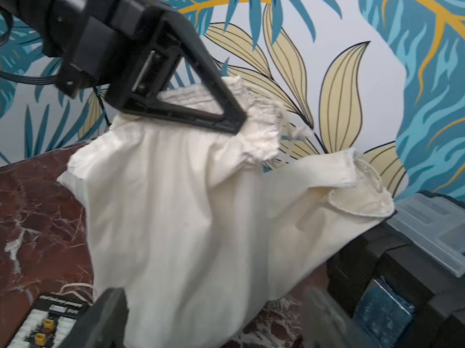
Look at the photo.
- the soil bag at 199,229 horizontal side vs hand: left
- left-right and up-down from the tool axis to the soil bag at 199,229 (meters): 0.01 to the left, 0.06 down
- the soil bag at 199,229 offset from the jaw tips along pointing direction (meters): 0.10
